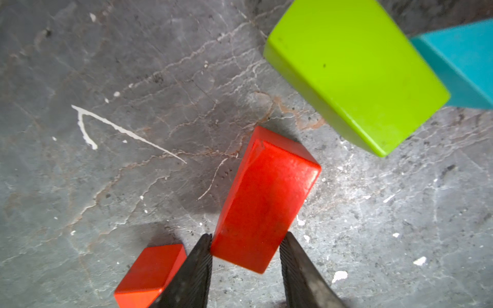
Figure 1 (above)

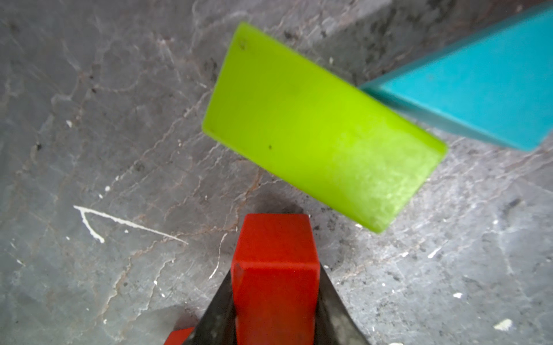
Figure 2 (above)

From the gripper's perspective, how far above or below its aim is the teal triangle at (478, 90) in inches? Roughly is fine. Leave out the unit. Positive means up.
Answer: +3
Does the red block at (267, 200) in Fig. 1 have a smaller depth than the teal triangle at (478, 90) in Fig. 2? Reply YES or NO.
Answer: NO
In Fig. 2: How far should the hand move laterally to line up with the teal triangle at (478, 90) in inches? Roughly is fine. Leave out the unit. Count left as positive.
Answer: -2
